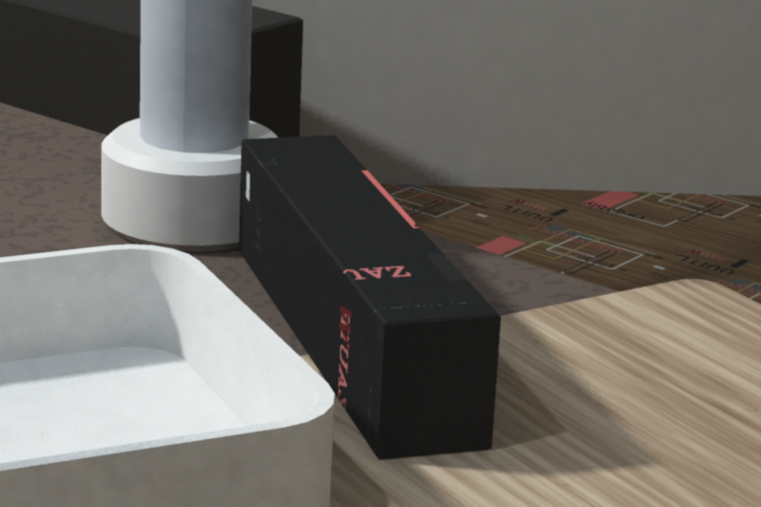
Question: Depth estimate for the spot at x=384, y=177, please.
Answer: Around 3.334 m.

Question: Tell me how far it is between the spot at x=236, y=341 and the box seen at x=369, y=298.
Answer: Around 0.043 m.

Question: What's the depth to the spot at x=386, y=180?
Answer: Around 3.335 m.

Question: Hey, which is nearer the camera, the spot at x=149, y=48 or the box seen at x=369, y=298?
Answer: The box seen at x=369, y=298.

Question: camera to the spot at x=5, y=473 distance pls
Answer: Around 0.535 m.

